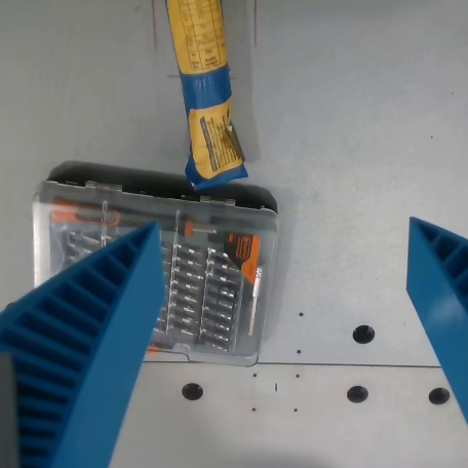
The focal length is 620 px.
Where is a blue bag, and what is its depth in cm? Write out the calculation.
Location: (202, 68)
Edges: (180, 82), (229, 76)
Span in the image = √((229 − 180)² + (82 − 76)²) = 49 px
Real span ≈ 3.1 cm
Distance = focal length × real span / span in the image = 620 × 3.1 / 49 = 39.2 cm
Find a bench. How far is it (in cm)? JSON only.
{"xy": [420, 109], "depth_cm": 43.1}
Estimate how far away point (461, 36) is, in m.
0.411
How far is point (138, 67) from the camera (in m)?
0.417
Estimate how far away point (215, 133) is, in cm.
40.3
